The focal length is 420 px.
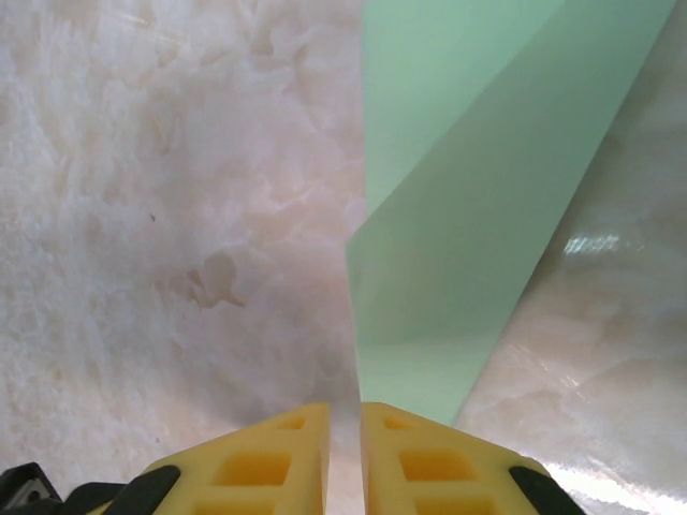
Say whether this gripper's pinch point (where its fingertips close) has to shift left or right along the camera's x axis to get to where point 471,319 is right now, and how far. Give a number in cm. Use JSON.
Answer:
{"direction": "right", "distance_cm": 3.9}

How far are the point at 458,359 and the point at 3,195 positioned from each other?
1.484 ft

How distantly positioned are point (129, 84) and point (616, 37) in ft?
0.778

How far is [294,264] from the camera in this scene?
174 mm

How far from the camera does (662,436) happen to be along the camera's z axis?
104 millimetres

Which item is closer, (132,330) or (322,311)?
(322,311)

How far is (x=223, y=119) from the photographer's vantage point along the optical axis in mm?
192

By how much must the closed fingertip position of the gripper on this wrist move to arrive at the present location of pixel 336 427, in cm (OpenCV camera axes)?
(-0.4, 3.2, 7.7)

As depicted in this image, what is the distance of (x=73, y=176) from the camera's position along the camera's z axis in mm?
297

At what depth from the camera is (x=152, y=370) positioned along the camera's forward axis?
25.7 cm

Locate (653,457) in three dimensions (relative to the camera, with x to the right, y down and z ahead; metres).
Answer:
(0.078, 0.050, 0.106)

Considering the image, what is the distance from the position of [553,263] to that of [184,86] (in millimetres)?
186

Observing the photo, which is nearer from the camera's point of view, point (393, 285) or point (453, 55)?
point (453, 55)

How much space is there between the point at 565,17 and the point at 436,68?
36 millimetres

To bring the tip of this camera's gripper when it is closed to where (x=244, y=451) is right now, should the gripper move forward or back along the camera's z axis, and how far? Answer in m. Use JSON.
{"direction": "back", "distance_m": 0.024}

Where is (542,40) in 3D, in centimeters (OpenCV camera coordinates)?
(5.3, -5.9, 11.1)

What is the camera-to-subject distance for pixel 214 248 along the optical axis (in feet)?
0.676

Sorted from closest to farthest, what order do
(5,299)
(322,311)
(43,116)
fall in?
1. (322,311)
2. (43,116)
3. (5,299)

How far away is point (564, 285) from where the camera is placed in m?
0.114

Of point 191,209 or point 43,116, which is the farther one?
point 43,116

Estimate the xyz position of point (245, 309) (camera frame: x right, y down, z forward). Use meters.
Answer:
(-0.046, 0.022, 0.197)

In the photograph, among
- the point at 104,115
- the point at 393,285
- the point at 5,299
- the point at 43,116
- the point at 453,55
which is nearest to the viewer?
the point at 453,55

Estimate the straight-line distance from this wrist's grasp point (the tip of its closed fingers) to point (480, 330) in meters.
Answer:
0.057

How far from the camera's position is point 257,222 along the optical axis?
0.608ft

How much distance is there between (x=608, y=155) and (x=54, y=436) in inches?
18.49

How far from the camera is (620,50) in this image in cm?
10.1

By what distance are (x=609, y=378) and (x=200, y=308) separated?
0.595 feet
